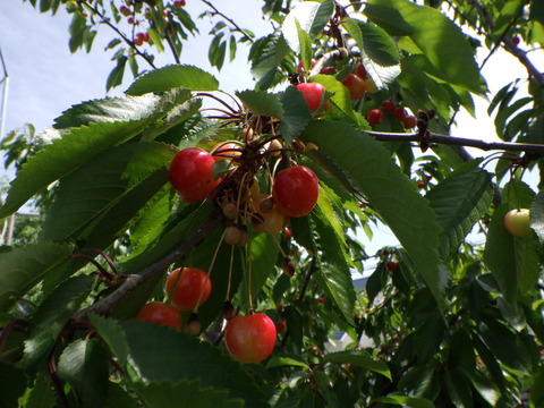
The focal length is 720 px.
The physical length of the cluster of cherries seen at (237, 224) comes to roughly 9.3 centimetres.
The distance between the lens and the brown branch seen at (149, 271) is 27.0 centimetres.
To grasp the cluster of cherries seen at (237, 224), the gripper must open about 5.9 centimetres.
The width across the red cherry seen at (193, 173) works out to 2.1 centimetres.
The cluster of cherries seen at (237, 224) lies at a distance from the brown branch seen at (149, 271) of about 4.8 centimetres.
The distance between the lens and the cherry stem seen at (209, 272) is 30.0 centimetres.
